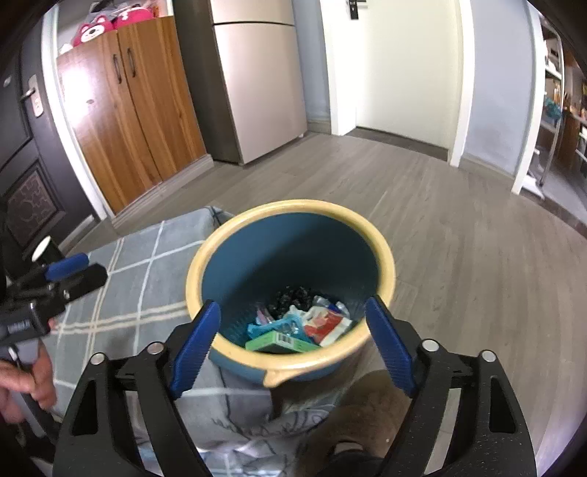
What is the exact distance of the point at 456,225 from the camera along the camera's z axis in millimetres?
640

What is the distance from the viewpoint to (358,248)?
0.316 metres

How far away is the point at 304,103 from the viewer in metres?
1.206

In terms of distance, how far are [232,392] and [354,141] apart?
4.412ft

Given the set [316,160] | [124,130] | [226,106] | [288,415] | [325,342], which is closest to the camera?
[288,415]

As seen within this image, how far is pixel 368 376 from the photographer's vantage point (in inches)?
12.52

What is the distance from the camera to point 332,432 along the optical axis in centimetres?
23.7

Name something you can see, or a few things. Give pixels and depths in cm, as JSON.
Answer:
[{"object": "blue blister pack", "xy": [272, 325], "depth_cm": 37.5}, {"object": "green box", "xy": [279, 341], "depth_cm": 26.4}]

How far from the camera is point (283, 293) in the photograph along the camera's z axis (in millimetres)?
429

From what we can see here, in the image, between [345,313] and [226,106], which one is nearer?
[345,313]

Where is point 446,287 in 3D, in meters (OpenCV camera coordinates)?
(0.398, 0.118, 0.486)

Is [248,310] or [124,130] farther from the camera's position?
[124,130]

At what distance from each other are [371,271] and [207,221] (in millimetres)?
306

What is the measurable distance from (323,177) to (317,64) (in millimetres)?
795

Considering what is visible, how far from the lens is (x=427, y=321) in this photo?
1.426ft

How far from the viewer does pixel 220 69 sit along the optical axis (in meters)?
0.720

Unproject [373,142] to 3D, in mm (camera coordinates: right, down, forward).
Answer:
(469, -589, 1185)

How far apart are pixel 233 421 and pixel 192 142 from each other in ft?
3.834
